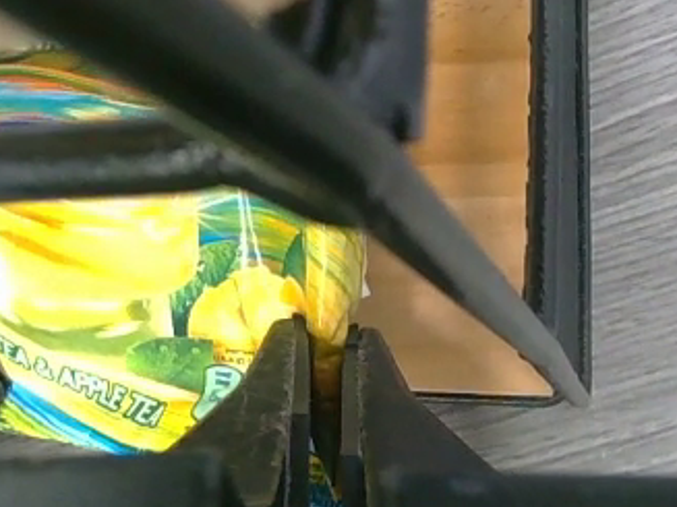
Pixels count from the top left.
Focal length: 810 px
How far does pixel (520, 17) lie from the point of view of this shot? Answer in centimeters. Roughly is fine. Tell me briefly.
Roughly 18 centimetres.

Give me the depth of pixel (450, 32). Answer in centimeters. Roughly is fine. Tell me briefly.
It's about 18 centimetres away.

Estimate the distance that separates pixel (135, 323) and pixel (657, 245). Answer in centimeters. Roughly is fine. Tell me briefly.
Straight line: 11 centimetres.

